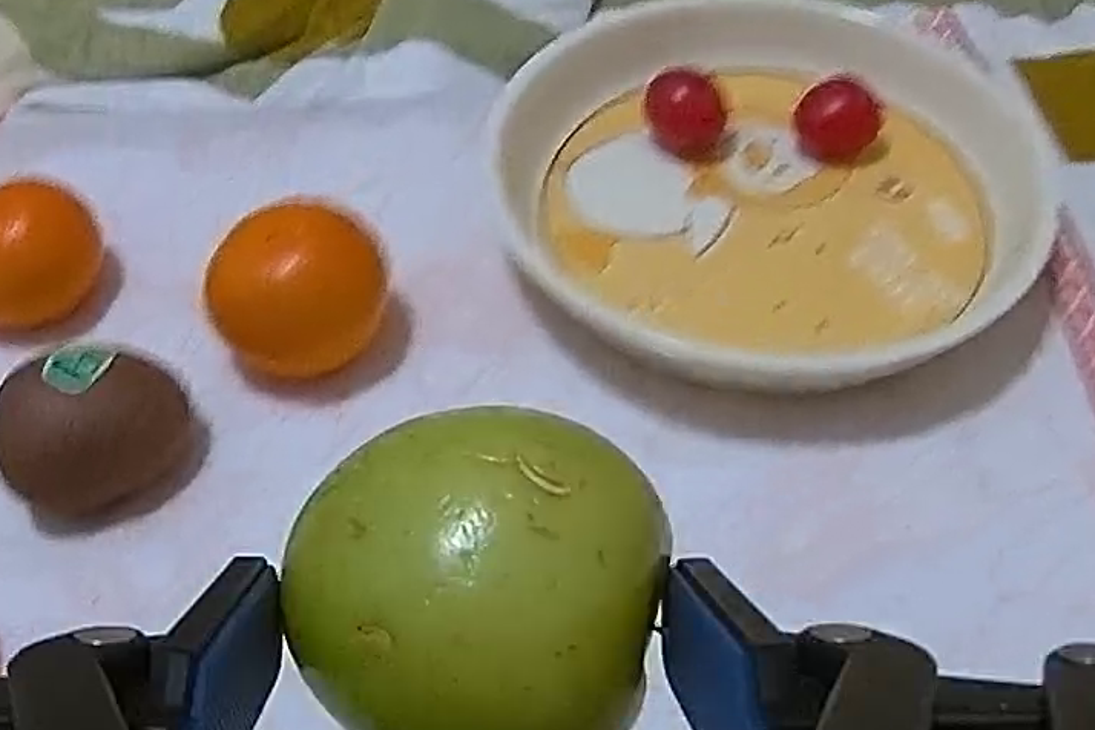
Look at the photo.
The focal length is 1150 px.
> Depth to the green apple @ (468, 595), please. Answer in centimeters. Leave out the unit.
12.4
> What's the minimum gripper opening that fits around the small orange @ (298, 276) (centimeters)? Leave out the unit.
5.7
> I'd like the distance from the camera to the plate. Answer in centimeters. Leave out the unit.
39.7
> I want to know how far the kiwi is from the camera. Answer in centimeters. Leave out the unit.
32.5
